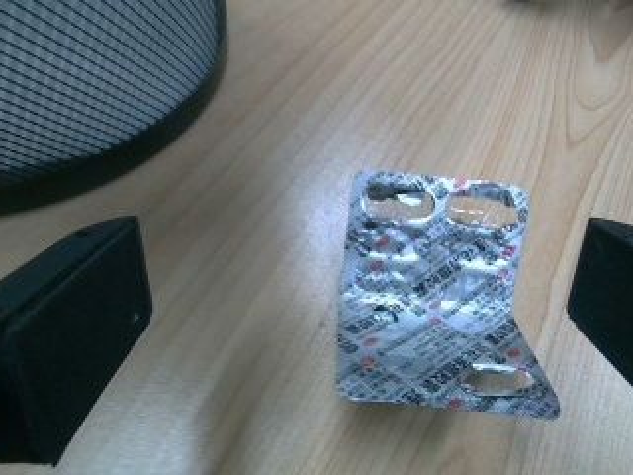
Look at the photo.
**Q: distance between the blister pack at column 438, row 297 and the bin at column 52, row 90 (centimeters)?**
13.7

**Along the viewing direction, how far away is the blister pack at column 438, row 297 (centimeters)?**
14.1

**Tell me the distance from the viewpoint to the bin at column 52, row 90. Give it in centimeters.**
13.3

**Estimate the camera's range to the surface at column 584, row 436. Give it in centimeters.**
12.4

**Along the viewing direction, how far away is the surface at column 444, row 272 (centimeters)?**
13.9

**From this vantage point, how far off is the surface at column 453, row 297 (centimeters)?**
14.0

